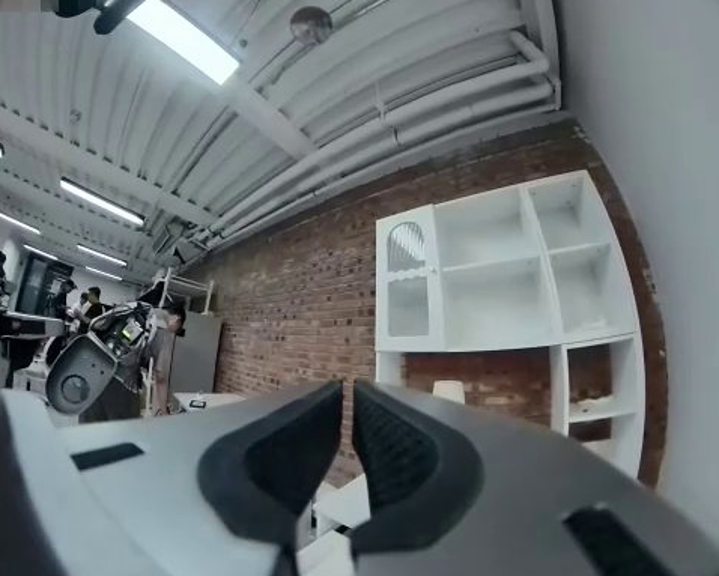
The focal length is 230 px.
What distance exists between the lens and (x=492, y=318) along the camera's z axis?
993mm

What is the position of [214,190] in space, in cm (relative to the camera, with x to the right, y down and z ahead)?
(-180.3, -120.0, 237.3)

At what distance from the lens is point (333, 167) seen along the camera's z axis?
1600 mm

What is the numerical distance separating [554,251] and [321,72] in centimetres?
175.3

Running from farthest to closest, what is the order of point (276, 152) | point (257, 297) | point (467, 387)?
point (257, 297) → point (276, 152) → point (467, 387)

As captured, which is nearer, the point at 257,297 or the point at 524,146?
the point at 524,146

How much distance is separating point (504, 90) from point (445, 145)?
534mm

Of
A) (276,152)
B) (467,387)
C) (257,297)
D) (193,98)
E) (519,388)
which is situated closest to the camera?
(519,388)

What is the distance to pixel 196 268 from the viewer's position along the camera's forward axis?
3.675m

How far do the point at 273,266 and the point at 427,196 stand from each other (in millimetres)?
1593

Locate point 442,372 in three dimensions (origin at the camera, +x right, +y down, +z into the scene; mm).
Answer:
(428, 435, 1116)

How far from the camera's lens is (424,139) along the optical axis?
1339 mm

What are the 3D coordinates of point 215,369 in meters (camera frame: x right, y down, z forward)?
(-1.677, 0.987, 2.353)

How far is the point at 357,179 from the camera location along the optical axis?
1.781 meters

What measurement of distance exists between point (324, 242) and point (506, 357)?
1507 mm

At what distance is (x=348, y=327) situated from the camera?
1.509 meters

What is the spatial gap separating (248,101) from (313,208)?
42.93 inches

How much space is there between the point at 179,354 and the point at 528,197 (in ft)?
9.916

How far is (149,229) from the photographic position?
3.276 meters

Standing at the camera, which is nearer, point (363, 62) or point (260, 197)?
point (363, 62)

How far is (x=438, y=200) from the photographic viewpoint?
1379 millimetres

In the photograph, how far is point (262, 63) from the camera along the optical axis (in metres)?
1.076

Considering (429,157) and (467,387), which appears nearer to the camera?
(467,387)
